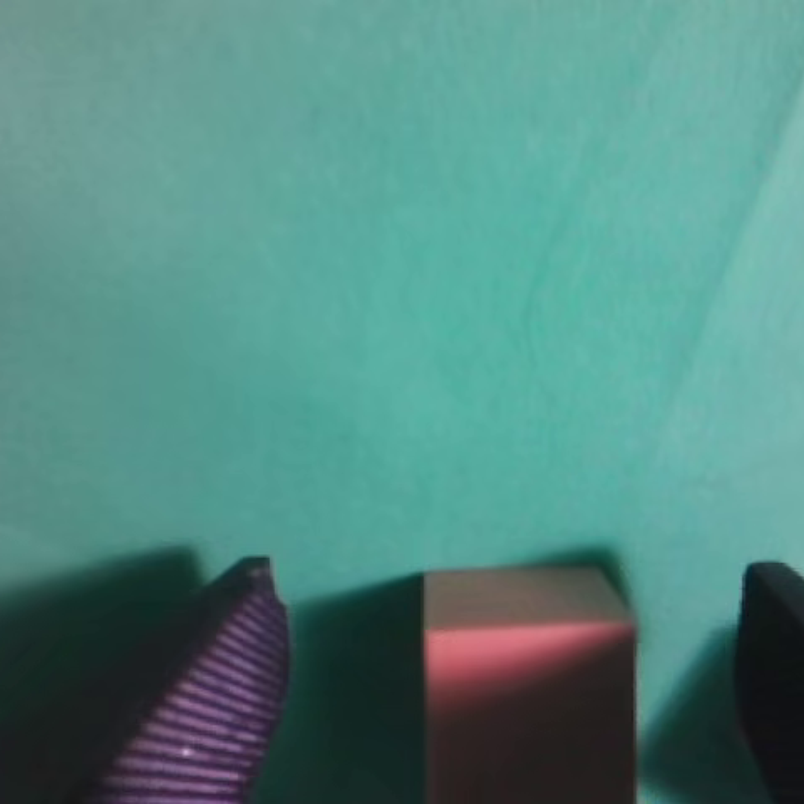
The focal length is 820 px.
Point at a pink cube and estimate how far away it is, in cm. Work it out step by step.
Position in the image: (528, 645)
Edge pixels: (426, 685), (633, 685)
Span in pixels = 633 - 426 = 207 px
Physical span ≈ 2.9 cm
Depth = focal length · physical span / span in pixels = 820 · 2.9 / 207 = 11.5 cm
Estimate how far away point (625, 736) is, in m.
0.117
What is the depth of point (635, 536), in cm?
14.5
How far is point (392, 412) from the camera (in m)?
0.140
